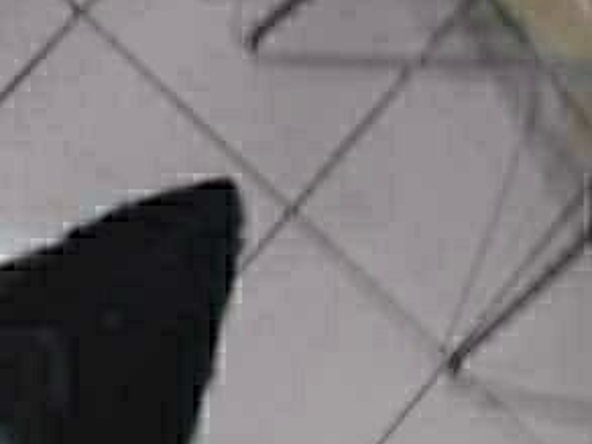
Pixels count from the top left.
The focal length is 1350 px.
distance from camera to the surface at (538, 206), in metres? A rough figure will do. 1.28
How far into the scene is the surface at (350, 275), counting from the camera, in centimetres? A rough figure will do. 121
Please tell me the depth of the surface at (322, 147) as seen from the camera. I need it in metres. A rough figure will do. 1.14
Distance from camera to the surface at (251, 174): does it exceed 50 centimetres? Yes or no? yes
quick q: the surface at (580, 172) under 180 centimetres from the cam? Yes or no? yes
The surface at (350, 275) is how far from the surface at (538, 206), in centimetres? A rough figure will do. 20
